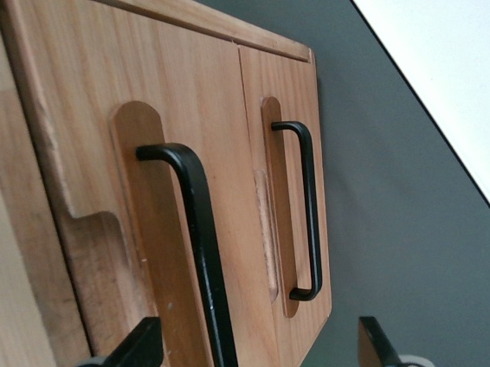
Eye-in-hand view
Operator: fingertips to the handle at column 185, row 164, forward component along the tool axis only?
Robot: Along the tool axis, the handle at column 185, row 164 sits beyond the tool tip by 0.9cm.
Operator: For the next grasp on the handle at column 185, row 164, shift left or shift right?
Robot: The handle at column 185, row 164 is positioned to the gripper's left.
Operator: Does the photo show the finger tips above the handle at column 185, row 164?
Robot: No.
